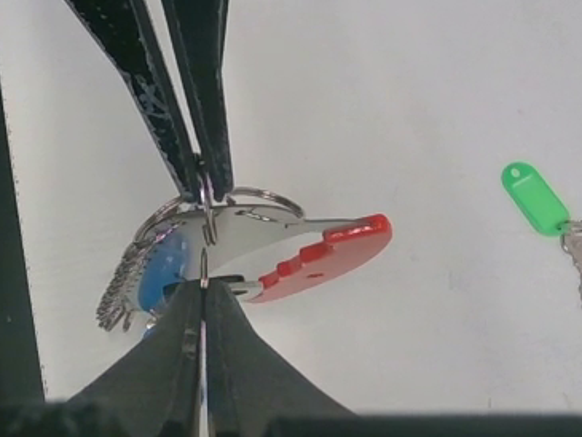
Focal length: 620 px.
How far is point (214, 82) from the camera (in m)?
0.131
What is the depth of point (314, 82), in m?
0.375
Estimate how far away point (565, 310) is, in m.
0.342
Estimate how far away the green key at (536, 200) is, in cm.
35.0
